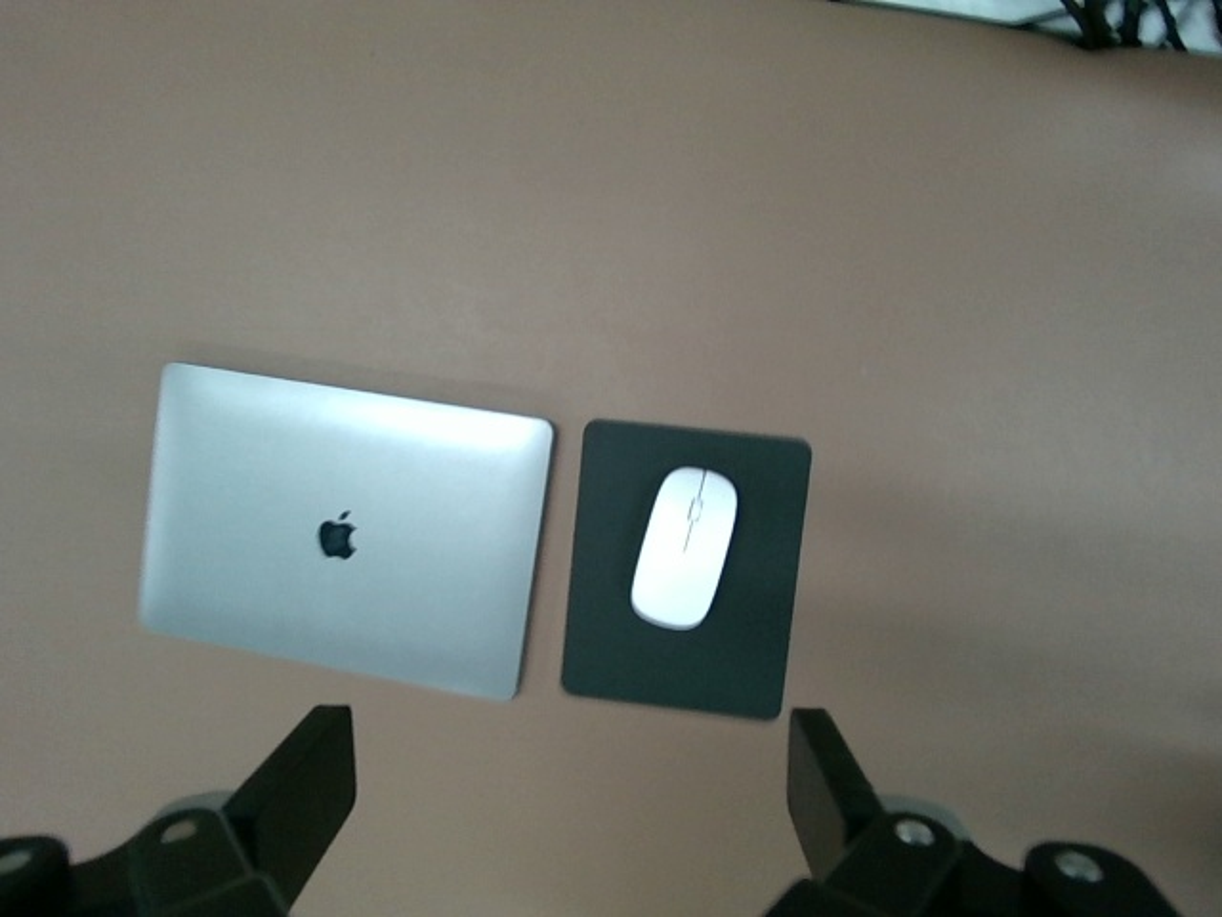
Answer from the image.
- Want the silver laptop farther from the image centre? Push it from which side, left or right? Answer in JSON.
- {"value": "right"}
- To tow the silver laptop over to the mouse, which way should the robot drag it, right or left? Answer in JSON.
- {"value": "right"}
- If a camera's view just spans the mouse, would the silver laptop at that same distance fit inside it too? Answer in JSON.
- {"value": "no"}
- If claim one is that the mouse is narrower than the silver laptop and claim two is that the mouse is wider than the silver laptop, which is mistaken, claim two or claim one? Answer in JSON.
- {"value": "claim two"}
